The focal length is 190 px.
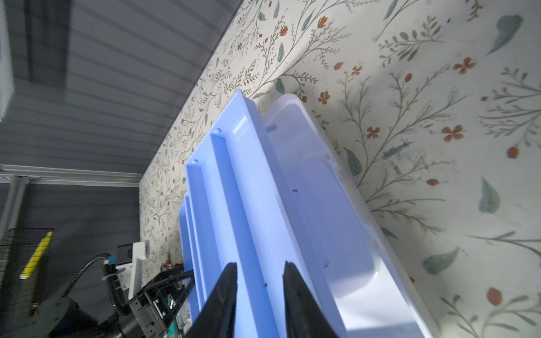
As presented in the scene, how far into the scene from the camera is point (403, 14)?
0.20m

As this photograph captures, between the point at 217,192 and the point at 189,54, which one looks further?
the point at 189,54

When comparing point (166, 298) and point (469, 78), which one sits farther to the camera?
point (166, 298)

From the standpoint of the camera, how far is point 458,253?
155 millimetres

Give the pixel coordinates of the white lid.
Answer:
(321, 204)

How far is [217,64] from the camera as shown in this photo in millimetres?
474

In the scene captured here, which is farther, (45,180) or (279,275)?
(45,180)

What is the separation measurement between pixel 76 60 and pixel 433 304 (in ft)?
2.46

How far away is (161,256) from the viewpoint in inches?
24.54

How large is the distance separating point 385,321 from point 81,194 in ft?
3.46

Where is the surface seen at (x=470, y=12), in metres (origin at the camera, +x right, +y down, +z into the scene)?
(0.182, -0.123, 0.163)

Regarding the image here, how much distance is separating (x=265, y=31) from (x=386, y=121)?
0.28m

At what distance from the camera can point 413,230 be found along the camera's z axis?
0.18 meters

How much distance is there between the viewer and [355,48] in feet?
0.76

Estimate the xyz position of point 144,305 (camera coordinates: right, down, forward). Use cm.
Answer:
(-17.8, 20.2, 29.0)

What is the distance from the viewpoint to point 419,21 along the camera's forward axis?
189 millimetres

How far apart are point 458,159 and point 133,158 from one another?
990mm

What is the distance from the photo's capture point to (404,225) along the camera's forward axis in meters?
0.18
